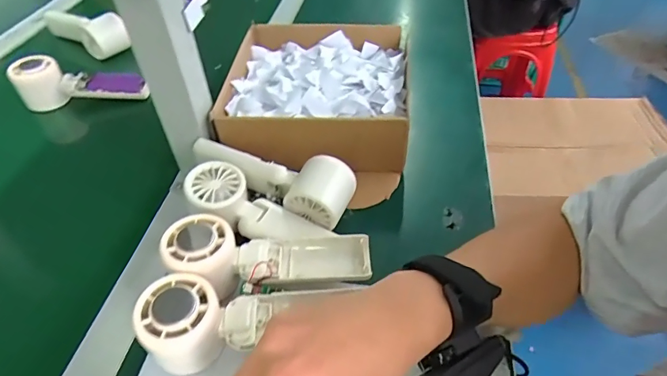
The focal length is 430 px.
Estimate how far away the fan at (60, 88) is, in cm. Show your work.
Endpoints: (15, 89), (137, 74)
Physical span ≈ 16.4 cm
Span in the image = sqrt((137 - 15)^2 + (89 - 74)^2) = 123 px
Depth = focal length * physical span / span in the image = 430 * 16.4 / 123 = 57.3 cm
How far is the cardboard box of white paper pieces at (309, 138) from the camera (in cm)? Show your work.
Endpoints: (209, 116), (408, 116)
Physical span ≈ 23.6 cm
Span in the image = 408 - 209 = 199 px
Depth = focal length * physical span / span in the image = 430 * 23.6 / 199 = 51.0 cm
